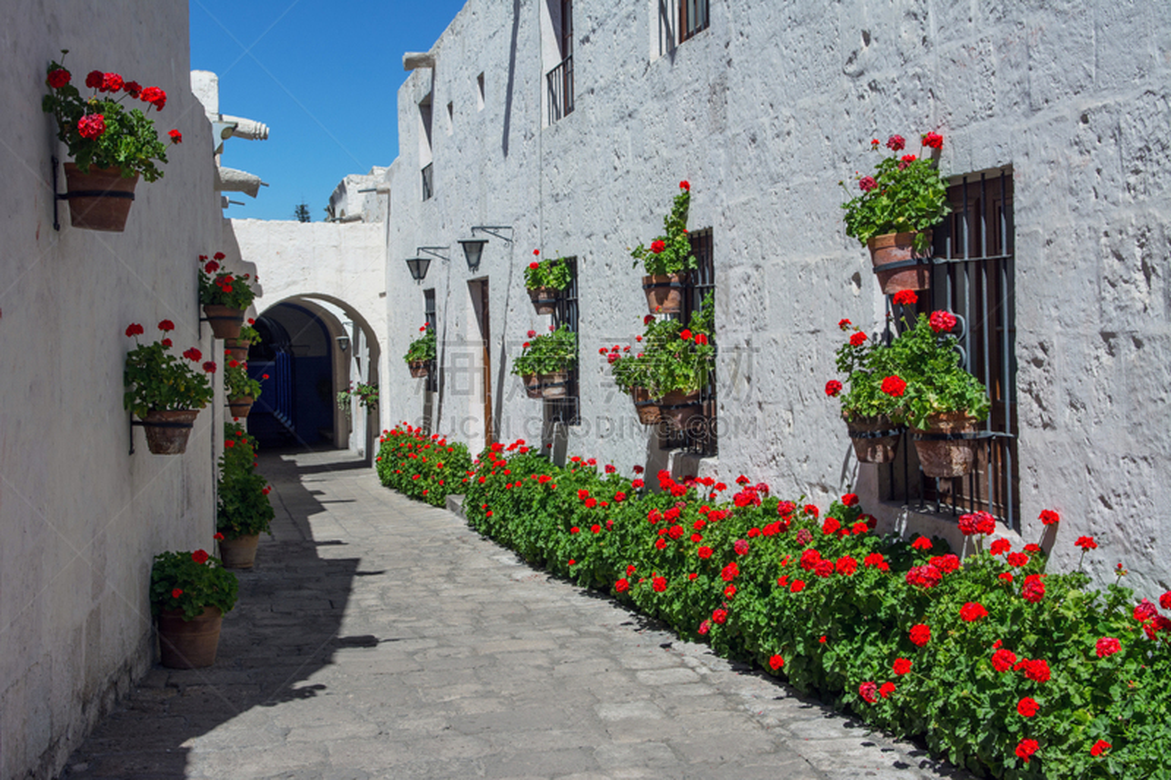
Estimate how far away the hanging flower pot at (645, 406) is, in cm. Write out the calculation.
Edge pixels: (640, 387), (651, 425)
Real span ~ 26.5 cm
Apparent span = sqrt((651 - 640)**2 + (425 - 387)**2) = 40 px
Focal length ~ 1000 px
Distance = focal length * real span / apparent span = 1000 * 26.5 / 40 = 662.5 cm
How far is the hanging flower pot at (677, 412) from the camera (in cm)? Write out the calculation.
Edge pixels: (658, 406), (700, 406)
Real span ~ 27.7 cm
Apparent span = 700 - 658 = 42 px
Distance = focal length * real span / apparent span = 1000 * 27.7 / 42 = 659.5 cm
